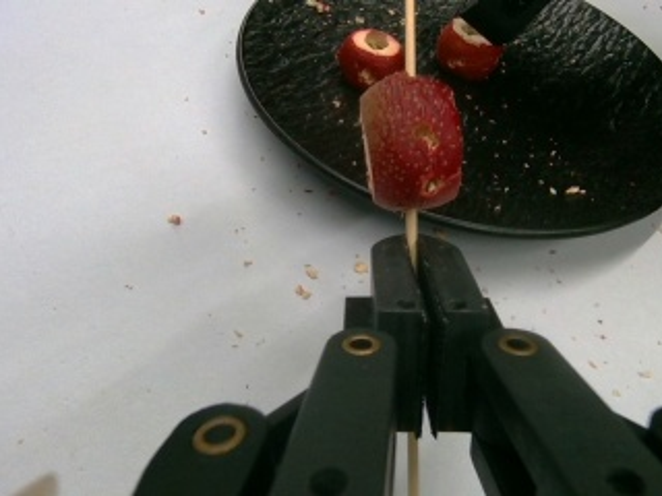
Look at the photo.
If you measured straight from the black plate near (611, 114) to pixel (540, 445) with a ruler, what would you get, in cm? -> 20.4 centimeters
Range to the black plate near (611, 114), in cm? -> 20.0 centimeters
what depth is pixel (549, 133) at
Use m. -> 0.194 meters
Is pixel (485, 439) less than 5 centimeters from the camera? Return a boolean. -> false
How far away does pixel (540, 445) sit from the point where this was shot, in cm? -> 5.0 centimeters
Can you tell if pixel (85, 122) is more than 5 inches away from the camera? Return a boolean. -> true
